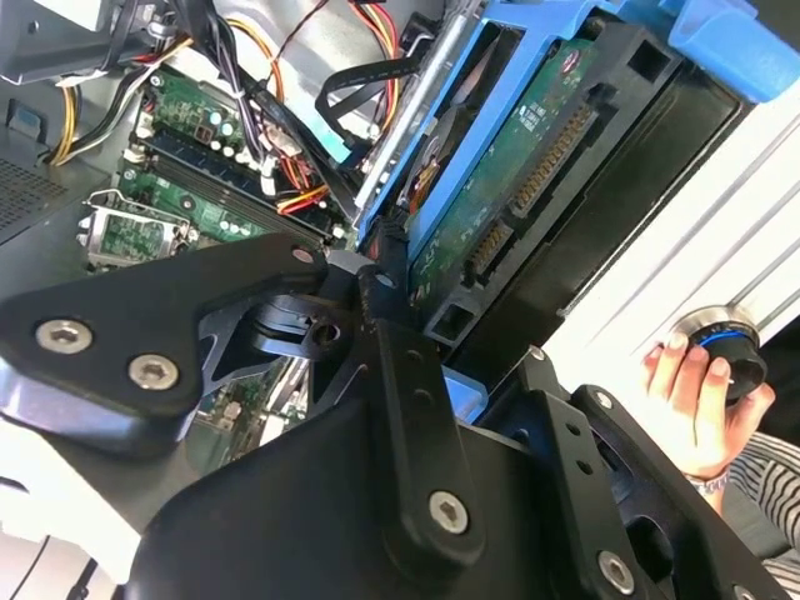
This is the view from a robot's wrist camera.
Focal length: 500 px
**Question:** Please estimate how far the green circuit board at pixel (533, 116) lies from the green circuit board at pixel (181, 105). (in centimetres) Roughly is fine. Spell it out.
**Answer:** twenty-nine centimetres

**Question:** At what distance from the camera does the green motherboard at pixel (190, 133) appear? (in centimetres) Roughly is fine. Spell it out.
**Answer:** thirty-four centimetres

